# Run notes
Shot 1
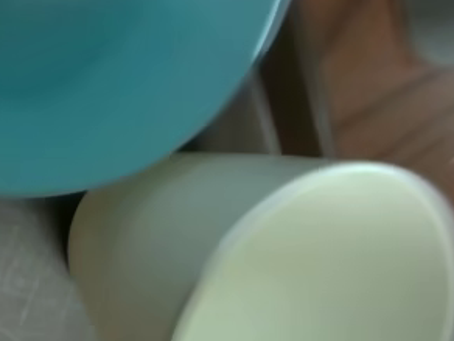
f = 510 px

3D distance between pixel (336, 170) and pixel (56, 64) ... 8.8 centimetres
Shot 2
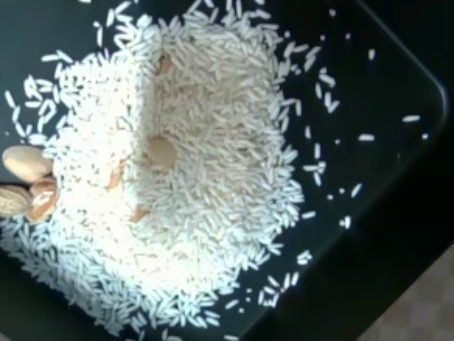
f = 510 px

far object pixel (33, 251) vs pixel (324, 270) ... Pixel (324, 270)
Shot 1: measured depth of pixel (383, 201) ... 10.9 centimetres
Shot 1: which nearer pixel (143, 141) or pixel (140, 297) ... Pixel (140, 297)
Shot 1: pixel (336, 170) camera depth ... 9.3 centimetres
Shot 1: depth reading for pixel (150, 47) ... 13.9 centimetres
